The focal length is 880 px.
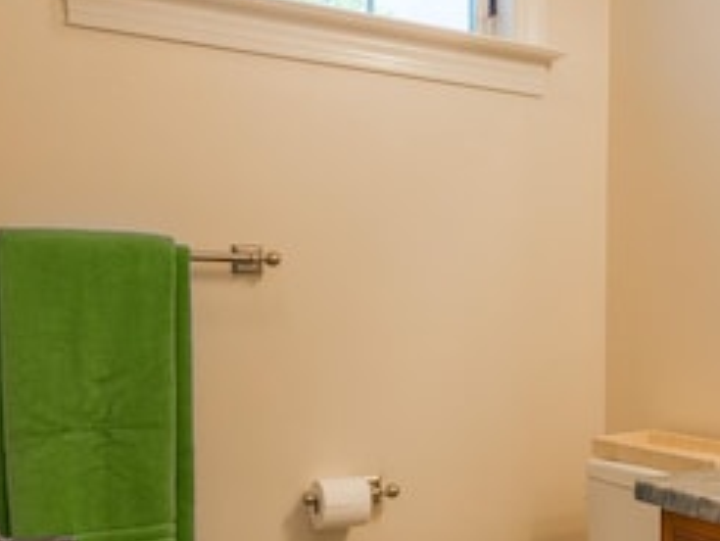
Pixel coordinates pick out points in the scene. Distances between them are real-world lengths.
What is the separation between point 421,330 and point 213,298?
45 cm

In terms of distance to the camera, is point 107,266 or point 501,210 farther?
point 501,210

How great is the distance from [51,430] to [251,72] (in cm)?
79

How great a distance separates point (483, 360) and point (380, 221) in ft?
1.31

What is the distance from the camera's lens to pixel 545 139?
84.3 inches

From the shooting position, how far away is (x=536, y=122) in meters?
2.14

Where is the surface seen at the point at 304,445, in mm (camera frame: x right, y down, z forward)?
(-104, 372, 1917)

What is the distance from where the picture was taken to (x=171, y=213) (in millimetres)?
1876

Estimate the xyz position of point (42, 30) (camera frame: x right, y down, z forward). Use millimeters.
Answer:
(-537, -420, 1826)

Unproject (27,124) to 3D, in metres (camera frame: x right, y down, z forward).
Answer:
(-0.56, -0.25, 1.81)

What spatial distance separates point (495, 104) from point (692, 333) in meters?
0.71

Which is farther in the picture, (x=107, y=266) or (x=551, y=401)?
(x=551, y=401)

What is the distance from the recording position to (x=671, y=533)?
1.10 m

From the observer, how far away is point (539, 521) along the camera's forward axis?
208 cm

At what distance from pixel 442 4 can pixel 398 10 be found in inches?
5.0

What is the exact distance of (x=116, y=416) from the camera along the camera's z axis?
1722 mm

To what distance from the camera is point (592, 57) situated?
220 cm

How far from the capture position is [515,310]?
210 cm

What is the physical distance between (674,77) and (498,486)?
1042mm

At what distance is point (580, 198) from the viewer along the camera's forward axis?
217 cm
